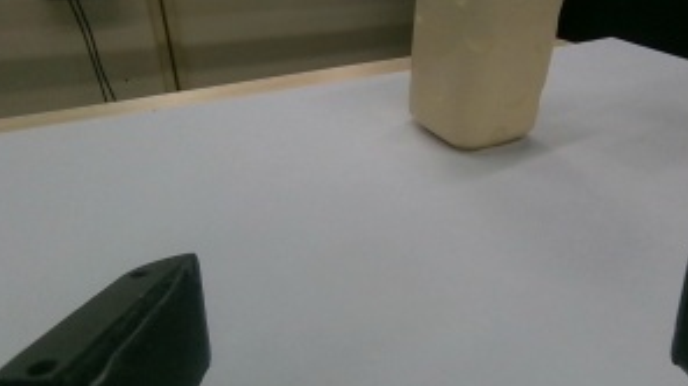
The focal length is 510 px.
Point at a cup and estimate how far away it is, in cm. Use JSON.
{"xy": [484, 56], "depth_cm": 32.6}
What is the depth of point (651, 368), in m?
0.213
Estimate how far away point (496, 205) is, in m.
0.314
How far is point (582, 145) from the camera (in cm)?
39.4
